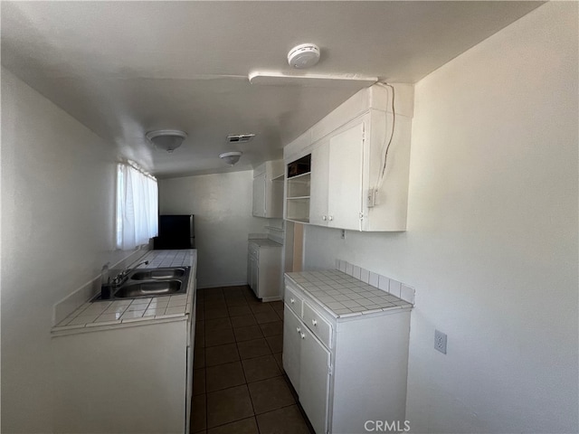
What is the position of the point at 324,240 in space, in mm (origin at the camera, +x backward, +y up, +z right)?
(-2814, -267, 402)

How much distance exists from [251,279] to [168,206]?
2.09 metres

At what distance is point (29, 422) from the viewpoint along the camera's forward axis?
1110 mm

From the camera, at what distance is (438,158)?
1.42 m

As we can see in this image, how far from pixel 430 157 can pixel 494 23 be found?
647 millimetres

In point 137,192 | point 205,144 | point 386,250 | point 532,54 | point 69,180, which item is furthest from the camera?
point 137,192

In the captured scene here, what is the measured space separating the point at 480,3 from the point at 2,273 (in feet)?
6.74

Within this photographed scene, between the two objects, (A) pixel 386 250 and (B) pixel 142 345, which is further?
(A) pixel 386 250

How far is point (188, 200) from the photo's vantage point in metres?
4.67

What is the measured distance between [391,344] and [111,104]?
222cm

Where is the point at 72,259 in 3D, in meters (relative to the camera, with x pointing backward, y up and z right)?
(-1.51, -0.27, -1.34)

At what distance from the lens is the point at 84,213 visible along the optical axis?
5.39 ft

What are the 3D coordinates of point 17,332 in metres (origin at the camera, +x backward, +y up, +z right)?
(-1.05, -0.50, -1.17)

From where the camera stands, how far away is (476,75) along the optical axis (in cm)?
120

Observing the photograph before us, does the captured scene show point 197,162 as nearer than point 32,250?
No

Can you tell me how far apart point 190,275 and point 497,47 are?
107 inches

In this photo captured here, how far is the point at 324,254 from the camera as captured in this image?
280 centimetres

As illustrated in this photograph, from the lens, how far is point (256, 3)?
0.75 m

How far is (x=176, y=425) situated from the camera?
1504 mm

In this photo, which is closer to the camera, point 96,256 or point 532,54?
point 532,54

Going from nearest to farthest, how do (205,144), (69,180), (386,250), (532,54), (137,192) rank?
(532,54) < (69,180) < (386,250) < (205,144) < (137,192)

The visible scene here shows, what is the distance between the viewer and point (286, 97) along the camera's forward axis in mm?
1453

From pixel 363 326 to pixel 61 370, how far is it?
5.62 feet
